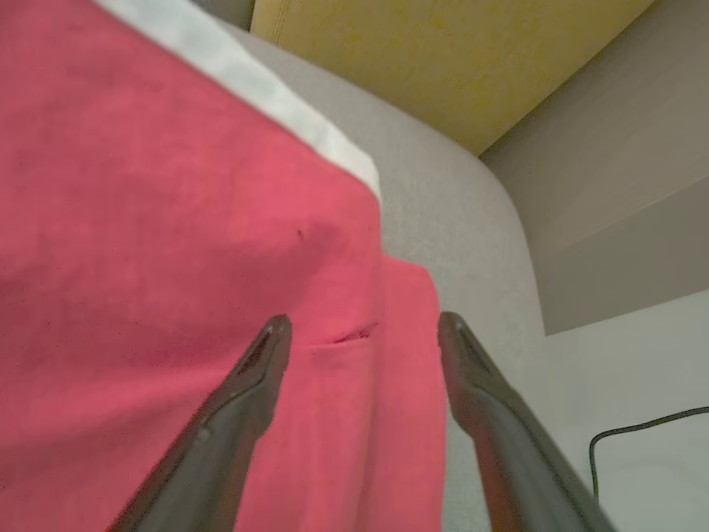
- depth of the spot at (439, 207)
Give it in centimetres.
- 29.7 cm
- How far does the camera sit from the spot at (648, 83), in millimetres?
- 316 mm
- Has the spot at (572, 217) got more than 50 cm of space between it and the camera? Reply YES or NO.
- NO
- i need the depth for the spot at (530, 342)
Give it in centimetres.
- 28.9 cm
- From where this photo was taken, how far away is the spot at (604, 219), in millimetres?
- 331 mm
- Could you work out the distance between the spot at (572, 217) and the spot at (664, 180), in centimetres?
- 8.2 cm
